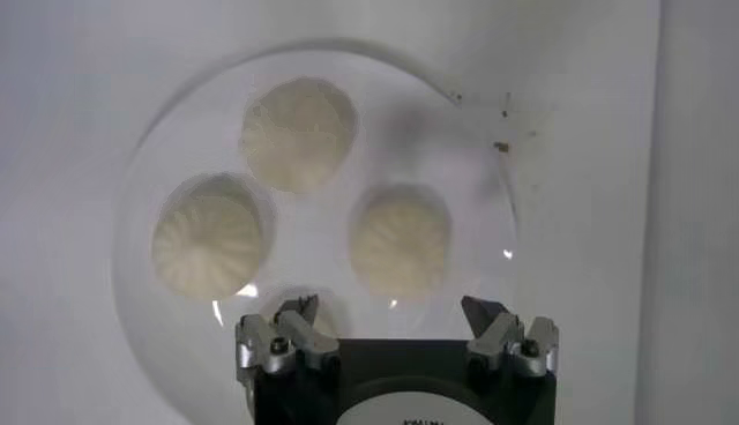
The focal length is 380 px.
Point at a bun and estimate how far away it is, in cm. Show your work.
Location: (298, 133)
Edges: (250, 168), (349, 102)
Apparent size = √((349 − 250)² + (168 − 102)²) = 119 px
Real size ≈ 9.4 cm
Distance = focal length × real size ÷ apparent size = 380 × 9.4 ÷ 119 = 30.0 cm
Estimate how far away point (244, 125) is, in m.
0.291
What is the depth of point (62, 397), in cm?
29.1
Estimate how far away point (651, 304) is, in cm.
35.5
